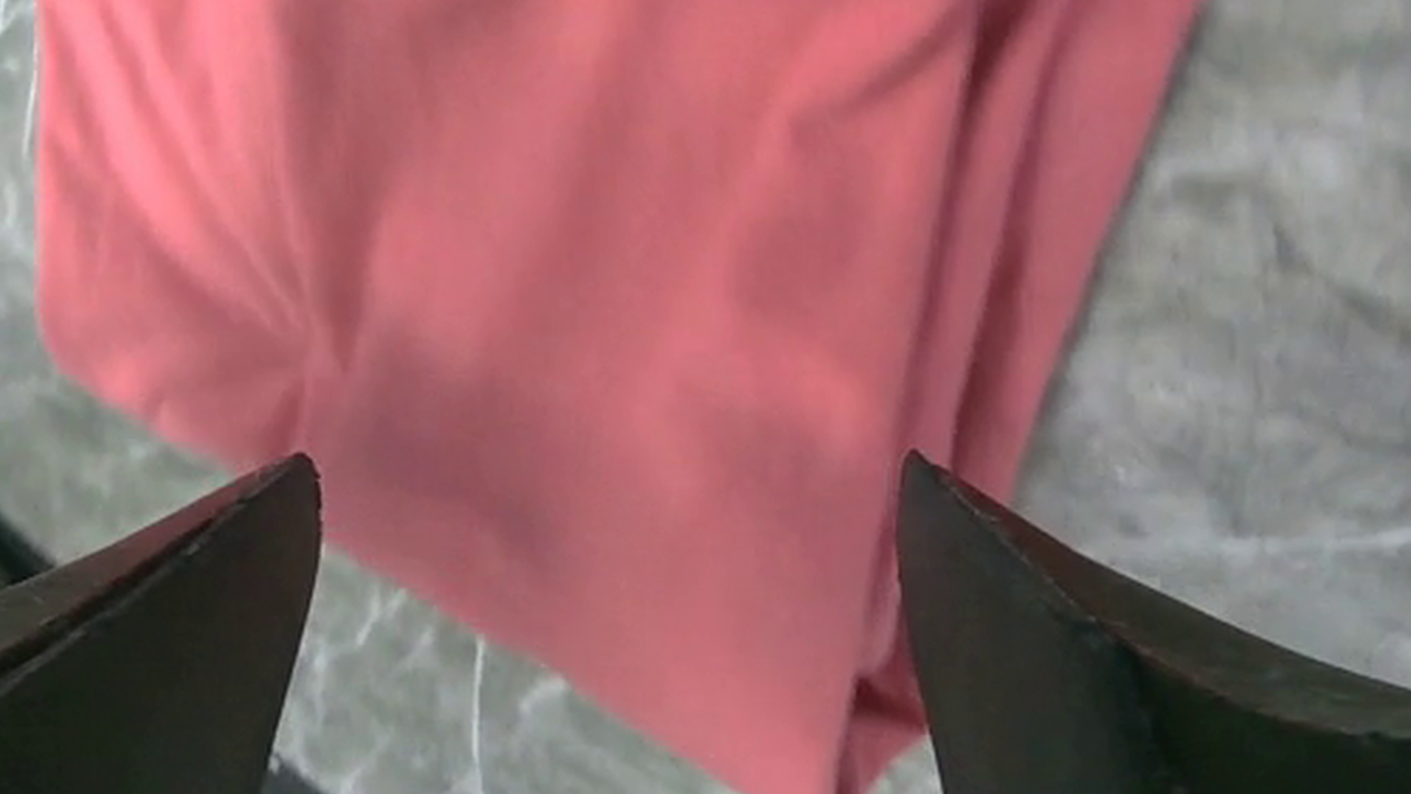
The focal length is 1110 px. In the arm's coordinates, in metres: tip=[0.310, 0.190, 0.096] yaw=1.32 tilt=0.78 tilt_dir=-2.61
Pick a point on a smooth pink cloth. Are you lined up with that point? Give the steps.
Smooth pink cloth: at (604, 91)
Spot straight below the gripper: (800, 360)
Offset right in the picture ≈ -0.042 m
Offset up in the picture ≈ 0.043 m
Picture right, in the arm's axes = (cos(yaw), sin(yaw)) = (cos(1.32), sin(1.32)) = (0.248, 0.969)
Picture up, in the arm's axes = (-sin(yaw), cos(yaw)) = (-0.969, 0.248)
Move = offset right × picture right + offset up × picture up = -0.042 × (0.248, 0.969) + 0.043 × (-0.969, 0.248) = (-0.052, -0.030) m
New position = tip + move = (0.310, 0.190) + (-0.052, -0.030) = (0.258, 0.160) m
Length of the move = √((-0.052)² + (-0.030)²) = 0.060 m
Lined up (within 0.02 m)? 0.060 ≥ 0.02, so no
